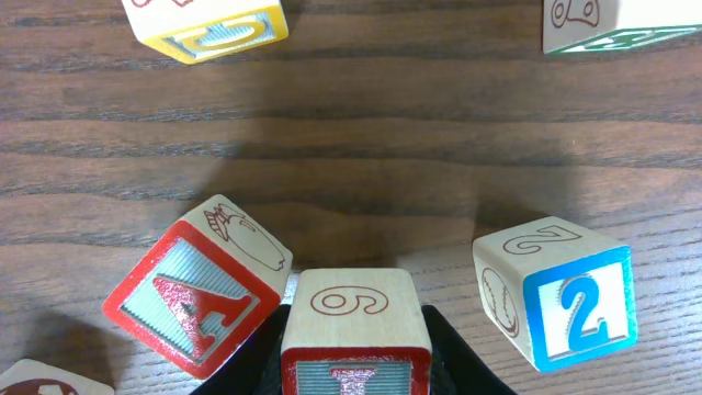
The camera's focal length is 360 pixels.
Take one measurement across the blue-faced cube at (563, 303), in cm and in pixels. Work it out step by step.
Real size: about 4.1 cm
Edges: (540, 219), (580, 361)
Apparent size = sqrt((580 - 540)^2 + (361 - 219)^2) = 148 px
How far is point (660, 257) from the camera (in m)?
0.125
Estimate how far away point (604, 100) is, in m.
0.112
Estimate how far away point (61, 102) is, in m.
0.097
